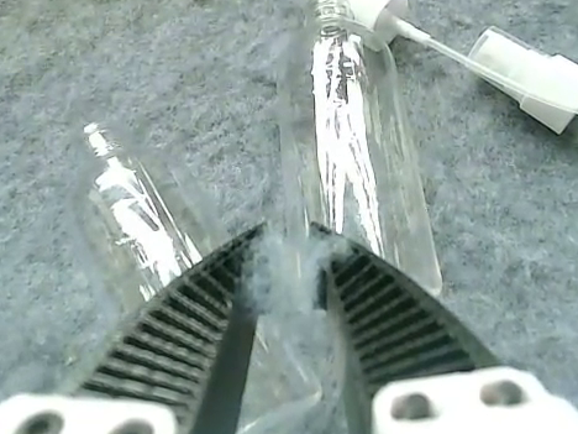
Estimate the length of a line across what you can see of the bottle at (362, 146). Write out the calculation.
Physical size ≈ 4.8 cm
Opposite edges: (282, 162), (412, 137)
Size in pixels = √((412 - 282)² + (162 - 137)²) = 132 px
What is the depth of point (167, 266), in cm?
18.8
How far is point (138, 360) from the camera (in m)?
0.09
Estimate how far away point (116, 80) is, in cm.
23.1
